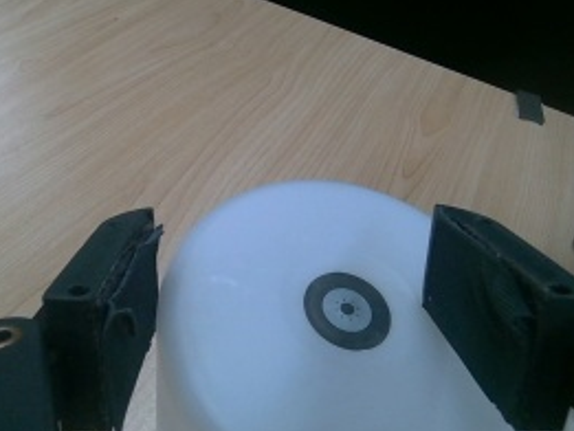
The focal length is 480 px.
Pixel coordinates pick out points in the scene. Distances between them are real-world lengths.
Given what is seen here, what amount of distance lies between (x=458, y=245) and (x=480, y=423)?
0.097 feet

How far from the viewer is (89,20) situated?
39.7cm

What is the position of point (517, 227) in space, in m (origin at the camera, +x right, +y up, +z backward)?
(0.148, -0.008, -0.323)

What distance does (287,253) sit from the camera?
0.096m

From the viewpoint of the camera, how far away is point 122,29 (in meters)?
0.396

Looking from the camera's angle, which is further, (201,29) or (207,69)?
(201,29)

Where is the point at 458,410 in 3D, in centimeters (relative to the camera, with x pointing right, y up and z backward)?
(2.8, -3.2, -8.2)

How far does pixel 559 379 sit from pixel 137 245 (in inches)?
2.72

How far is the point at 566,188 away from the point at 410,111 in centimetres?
12.5

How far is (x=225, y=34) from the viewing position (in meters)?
0.422

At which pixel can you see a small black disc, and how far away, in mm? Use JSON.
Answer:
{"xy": [346, 311], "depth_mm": 90}

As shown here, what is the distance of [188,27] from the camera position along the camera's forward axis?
418 millimetres

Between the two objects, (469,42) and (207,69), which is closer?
(207,69)

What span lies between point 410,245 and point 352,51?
0.376 m

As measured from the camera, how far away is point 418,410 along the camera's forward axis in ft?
0.263

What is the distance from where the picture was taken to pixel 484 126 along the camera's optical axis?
1.309ft

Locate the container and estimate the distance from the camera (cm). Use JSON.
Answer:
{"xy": [271, 403], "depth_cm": 7.6}

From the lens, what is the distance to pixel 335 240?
0.101 m

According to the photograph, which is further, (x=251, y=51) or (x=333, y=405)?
(x=251, y=51)
